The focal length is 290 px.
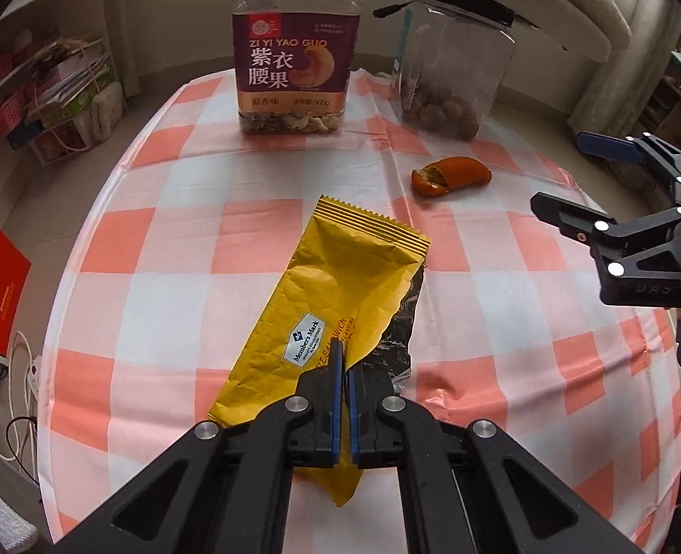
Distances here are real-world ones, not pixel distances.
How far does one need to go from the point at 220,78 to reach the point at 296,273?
1.084 ft

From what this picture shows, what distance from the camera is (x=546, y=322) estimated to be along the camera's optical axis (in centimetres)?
16.3

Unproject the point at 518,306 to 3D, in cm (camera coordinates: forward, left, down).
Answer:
(16.7, -12.0, 2.0)

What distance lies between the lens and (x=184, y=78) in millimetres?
800

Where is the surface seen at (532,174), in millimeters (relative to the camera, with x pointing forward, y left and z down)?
(247, -207, -110)

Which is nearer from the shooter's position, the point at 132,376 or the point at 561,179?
the point at 132,376

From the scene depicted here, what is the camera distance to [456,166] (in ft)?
0.654

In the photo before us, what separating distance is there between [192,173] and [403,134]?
189 mm

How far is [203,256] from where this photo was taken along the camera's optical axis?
0.163 m

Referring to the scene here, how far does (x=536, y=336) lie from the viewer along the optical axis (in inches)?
6.19

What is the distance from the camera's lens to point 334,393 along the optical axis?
0.085 m

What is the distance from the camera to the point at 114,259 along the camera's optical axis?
0.508ft

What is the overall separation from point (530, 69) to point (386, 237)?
1.436m

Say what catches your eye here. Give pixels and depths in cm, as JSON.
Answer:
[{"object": "cashew jar", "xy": [297, 61], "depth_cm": 16.8}, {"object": "checked tablecloth", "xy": [173, 229], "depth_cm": 17.1}, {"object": "yellow wrapper", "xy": [332, 304], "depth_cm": 12.9}]

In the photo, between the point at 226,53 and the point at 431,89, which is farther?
the point at 226,53

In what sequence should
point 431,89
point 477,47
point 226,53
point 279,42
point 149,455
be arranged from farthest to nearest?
point 226,53 → point 431,89 → point 477,47 → point 279,42 → point 149,455

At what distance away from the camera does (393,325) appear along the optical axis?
0.115 metres

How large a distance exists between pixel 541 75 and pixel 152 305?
1.586 m
